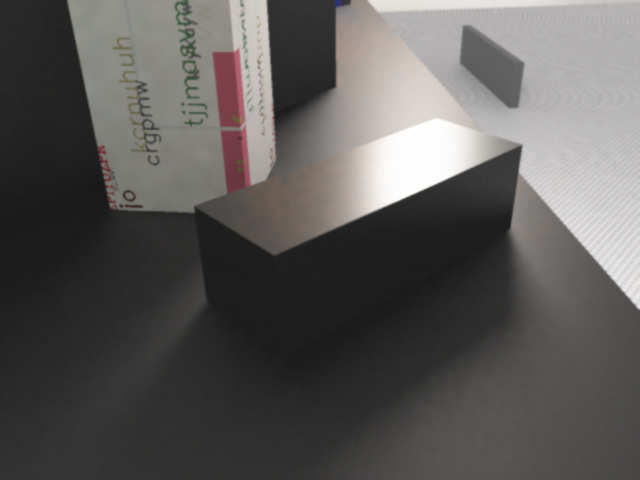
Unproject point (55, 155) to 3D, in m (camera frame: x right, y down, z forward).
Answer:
(-0.142, -0.045, 0.341)

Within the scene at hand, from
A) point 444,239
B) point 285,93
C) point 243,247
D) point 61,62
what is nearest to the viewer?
point 243,247

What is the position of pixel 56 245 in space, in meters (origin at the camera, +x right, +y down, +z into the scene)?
(-0.125, 0.003, 0.301)

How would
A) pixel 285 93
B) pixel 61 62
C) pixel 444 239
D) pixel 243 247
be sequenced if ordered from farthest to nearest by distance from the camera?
pixel 285 93 > pixel 61 62 > pixel 444 239 > pixel 243 247

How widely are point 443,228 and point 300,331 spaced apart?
79mm

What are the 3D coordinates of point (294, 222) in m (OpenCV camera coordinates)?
(-0.009, -0.006, 0.224)

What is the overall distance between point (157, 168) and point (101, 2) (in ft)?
0.261

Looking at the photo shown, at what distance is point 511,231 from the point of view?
0.303 m

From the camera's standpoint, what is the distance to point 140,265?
0.284 m

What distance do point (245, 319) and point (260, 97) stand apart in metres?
0.146

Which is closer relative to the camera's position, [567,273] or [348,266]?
[348,266]

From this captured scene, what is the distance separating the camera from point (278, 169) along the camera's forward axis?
0.375 metres

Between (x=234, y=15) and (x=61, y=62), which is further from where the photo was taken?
(x=61, y=62)

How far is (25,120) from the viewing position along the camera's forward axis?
0.322 metres

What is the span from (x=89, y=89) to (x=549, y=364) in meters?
0.235

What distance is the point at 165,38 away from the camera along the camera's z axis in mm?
284

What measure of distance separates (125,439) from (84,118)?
0.211 m

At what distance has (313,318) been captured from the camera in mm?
230

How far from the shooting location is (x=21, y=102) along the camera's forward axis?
31.7 cm

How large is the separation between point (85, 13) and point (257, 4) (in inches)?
3.33

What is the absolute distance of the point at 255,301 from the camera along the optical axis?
0.742 feet

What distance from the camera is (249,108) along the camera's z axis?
0.315 meters

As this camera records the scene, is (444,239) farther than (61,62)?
No
